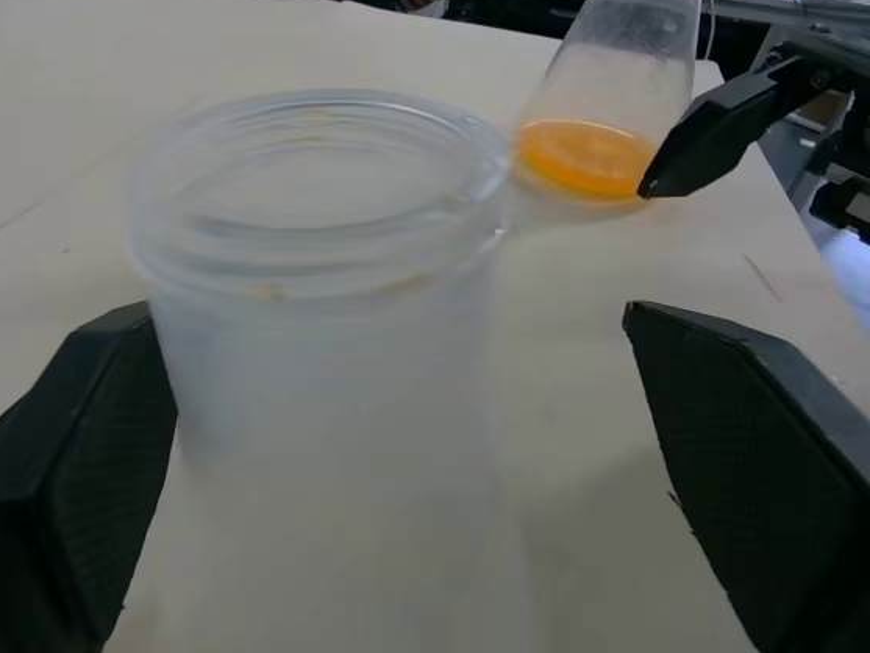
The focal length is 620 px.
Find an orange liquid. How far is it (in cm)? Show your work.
Pixel: (588, 158)
Opposite edges: (573, 193), (593, 123)
Size in the image = sqrt((593 - 573)^2 + (193 - 123)^2) = 73 px
Physical size ≈ 4.0 cm
Depth = focal length * physical size / size in the image = 620 * 4.0 / 73 = 34.0 cm
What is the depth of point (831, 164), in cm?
22.7
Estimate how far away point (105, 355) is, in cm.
7.1
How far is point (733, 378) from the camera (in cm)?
7.2
